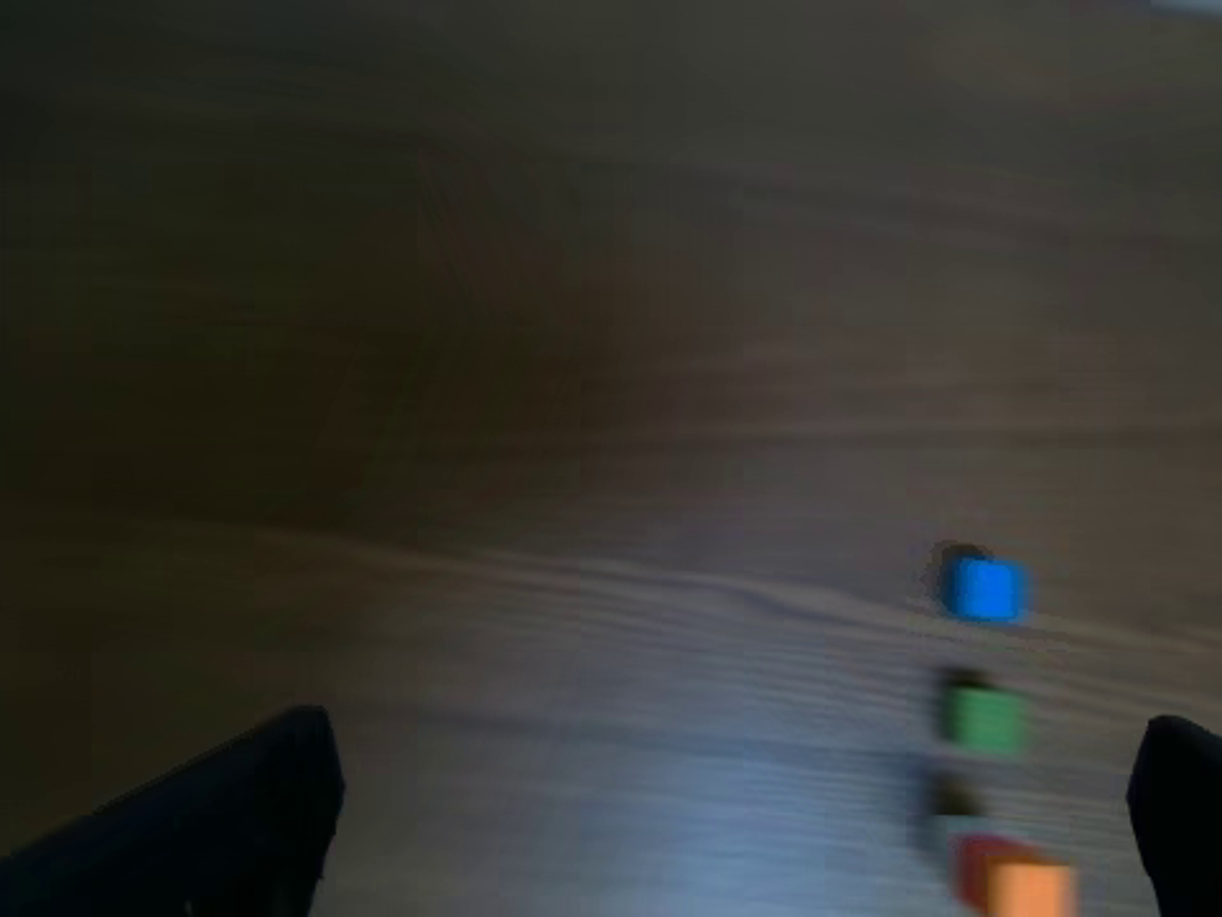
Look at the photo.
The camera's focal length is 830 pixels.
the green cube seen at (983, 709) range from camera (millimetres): 379
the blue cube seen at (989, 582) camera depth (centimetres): 39.5
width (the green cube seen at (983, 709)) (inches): 1.3
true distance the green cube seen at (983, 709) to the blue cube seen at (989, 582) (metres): 0.059
